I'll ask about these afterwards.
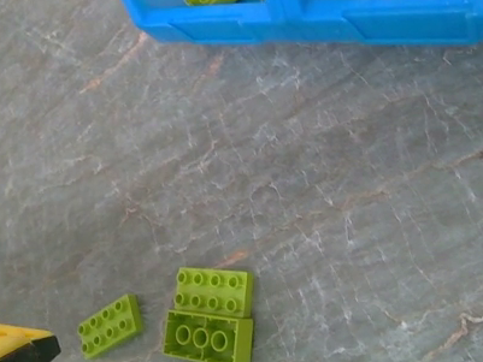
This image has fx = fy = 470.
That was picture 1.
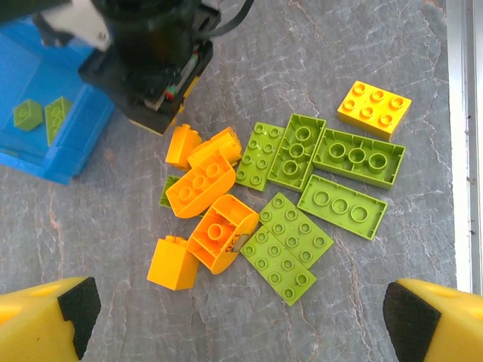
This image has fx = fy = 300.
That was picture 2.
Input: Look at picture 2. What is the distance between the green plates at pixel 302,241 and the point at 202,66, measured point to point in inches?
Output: 6.5 inches.
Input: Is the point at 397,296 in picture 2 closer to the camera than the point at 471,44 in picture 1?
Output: Yes.
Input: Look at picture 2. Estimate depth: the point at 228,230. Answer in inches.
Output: 9.6 inches.
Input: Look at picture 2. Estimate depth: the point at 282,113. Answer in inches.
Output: 11.6 inches.
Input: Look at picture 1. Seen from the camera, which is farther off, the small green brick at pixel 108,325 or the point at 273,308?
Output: The small green brick at pixel 108,325.
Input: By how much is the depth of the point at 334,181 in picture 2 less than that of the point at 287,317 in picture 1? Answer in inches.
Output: 2.2 inches.
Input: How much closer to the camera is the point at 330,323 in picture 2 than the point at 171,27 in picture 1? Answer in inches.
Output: 5.6 inches.
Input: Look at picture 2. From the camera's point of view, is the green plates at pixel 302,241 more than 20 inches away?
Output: No.
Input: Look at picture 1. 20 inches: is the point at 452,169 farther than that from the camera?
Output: No.
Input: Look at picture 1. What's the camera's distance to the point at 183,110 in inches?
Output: 16.5 inches.
